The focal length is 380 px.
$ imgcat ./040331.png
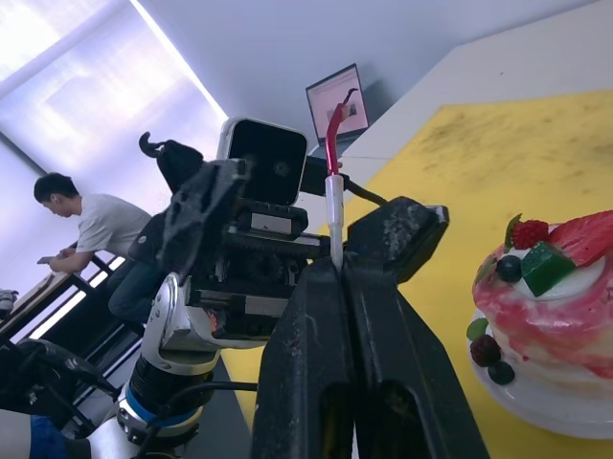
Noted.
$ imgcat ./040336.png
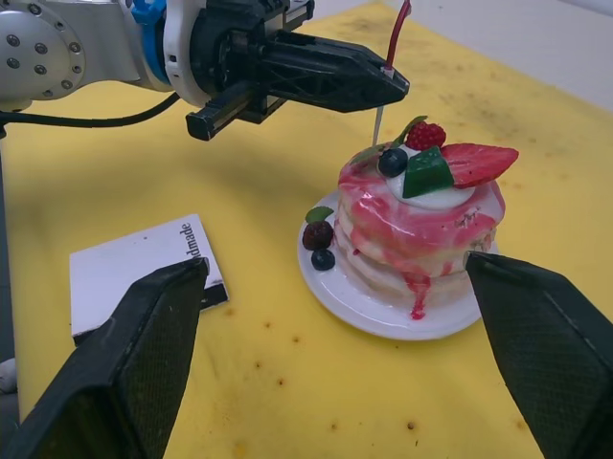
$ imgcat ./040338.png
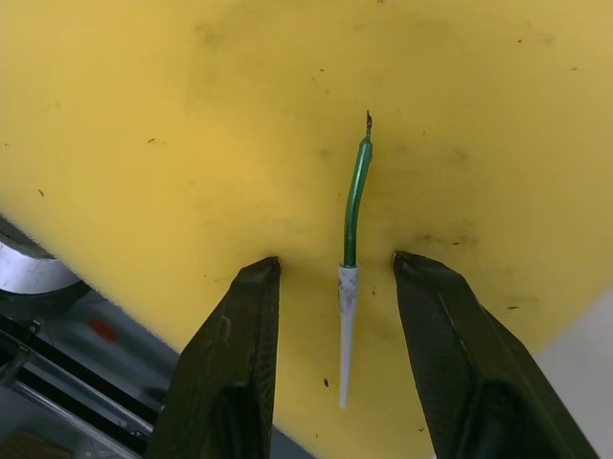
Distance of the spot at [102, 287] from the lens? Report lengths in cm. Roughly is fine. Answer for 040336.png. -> About 21 cm.
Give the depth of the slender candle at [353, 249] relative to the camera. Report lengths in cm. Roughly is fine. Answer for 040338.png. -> It's roughly 9 cm from the lens.
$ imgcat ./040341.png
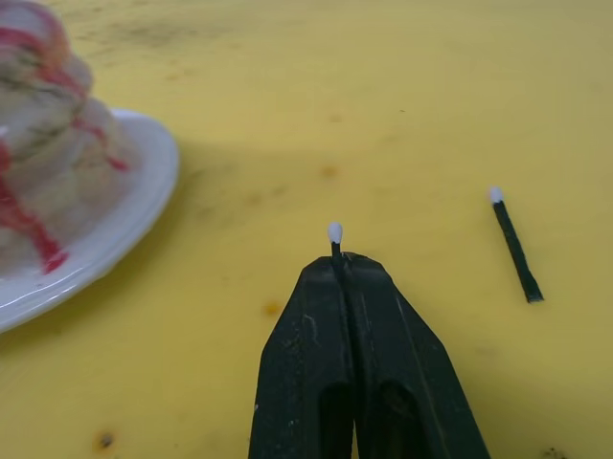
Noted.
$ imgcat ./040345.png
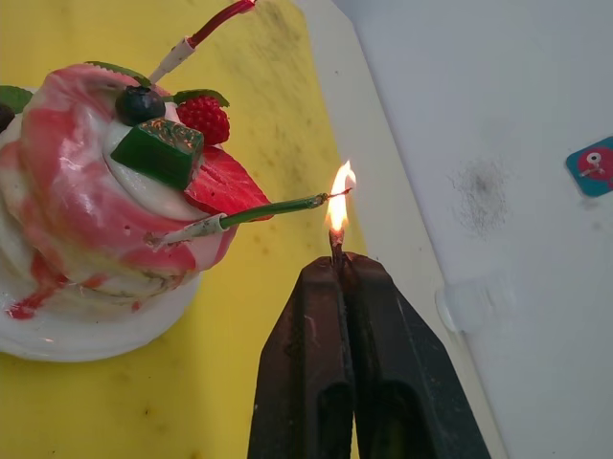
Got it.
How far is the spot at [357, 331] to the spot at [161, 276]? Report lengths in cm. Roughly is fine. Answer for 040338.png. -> Around 6 cm.
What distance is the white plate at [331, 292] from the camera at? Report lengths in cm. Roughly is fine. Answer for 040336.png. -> Its depth is about 21 cm.
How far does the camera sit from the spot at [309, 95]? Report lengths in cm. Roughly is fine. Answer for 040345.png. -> That's 42 cm.
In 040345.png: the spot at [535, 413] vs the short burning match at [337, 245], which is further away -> the spot at [535, 413]
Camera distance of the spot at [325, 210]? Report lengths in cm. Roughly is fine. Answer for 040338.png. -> About 9 cm from the camera.
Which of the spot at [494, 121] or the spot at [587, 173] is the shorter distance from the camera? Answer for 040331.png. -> It's the spot at [587, 173].
